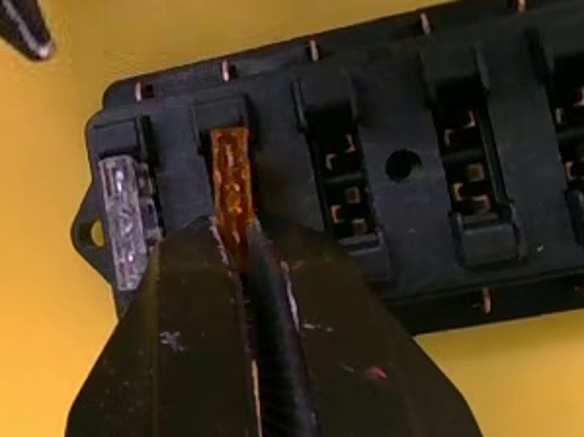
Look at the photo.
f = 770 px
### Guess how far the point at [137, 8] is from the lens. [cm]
The point at [137, 8] sits about 14.1 cm away.

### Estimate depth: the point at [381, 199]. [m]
0.117 m, roughly.

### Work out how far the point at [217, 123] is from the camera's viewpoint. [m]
Around 0.117 m.

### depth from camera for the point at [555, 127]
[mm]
Looks like 117 mm.

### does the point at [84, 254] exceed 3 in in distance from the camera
Yes

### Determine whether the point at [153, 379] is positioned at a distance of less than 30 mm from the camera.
No

